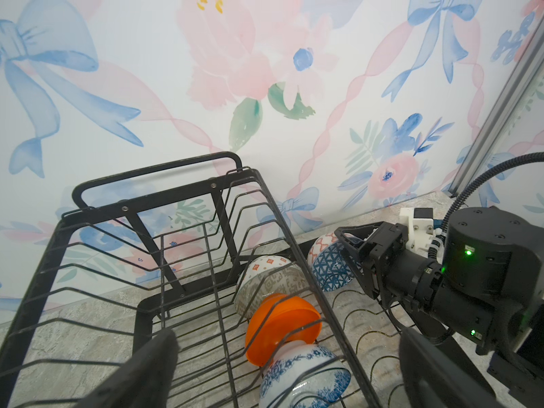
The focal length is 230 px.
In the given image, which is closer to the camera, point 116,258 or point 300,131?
point 300,131

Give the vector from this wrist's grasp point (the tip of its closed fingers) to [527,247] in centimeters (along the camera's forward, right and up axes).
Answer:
(5.4, 17.4, 2.5)

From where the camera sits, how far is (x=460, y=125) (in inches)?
19.69

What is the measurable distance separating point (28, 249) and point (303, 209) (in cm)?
47.2

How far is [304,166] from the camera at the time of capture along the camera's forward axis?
447mm

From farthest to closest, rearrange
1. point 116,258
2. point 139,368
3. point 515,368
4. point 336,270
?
point 116,258, point 336,270, point 515,368, point 139,368

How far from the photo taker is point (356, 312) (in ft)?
1.23

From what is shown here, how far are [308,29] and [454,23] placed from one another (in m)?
0.26

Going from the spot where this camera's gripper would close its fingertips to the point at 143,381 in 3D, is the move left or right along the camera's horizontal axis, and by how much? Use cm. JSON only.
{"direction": "left", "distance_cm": 4.6}

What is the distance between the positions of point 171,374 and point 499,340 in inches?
9.44

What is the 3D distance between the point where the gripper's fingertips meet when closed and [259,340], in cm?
23.7

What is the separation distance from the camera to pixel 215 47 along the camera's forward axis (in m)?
0.30

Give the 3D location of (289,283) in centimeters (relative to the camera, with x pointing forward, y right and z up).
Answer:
(33.8, 2.8, -11.1)

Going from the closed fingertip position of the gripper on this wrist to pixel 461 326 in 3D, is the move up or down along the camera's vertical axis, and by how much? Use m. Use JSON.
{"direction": "down", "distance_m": 0.051}

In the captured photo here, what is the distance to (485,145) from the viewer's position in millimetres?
525

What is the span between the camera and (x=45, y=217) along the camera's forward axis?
363 mm

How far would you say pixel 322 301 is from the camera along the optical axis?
6.18 inches

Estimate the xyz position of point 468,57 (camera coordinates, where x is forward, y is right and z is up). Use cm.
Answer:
(40.5, 36.6, 25.4)

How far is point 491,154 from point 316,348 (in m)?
0.63

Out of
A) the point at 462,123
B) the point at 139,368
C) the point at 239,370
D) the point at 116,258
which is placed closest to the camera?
the point at 139,368

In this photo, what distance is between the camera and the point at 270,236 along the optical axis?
53.3 centimetres

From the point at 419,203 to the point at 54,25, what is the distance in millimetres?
712

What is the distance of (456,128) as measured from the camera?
1.642 ft

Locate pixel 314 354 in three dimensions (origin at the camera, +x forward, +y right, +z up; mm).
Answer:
(254, 50, -161)

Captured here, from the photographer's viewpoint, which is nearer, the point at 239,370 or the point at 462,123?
the point at 239,370

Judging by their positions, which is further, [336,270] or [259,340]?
[336,270]

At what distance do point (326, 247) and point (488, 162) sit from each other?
0.53m
